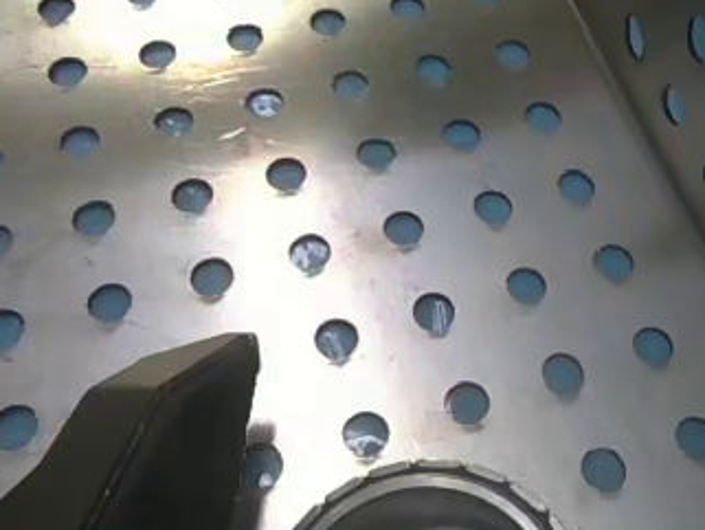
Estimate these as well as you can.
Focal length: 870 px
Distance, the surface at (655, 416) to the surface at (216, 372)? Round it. 0.06 metres
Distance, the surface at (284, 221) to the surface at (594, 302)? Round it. 0.05 metres
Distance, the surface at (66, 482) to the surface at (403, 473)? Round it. 0.04 metres
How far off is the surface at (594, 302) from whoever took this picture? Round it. 0.13 metres
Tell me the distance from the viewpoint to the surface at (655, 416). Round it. 0.12 metres
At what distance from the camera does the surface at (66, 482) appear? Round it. 0.07 metres
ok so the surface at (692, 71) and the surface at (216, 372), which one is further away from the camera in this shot the surface at (692, 71)
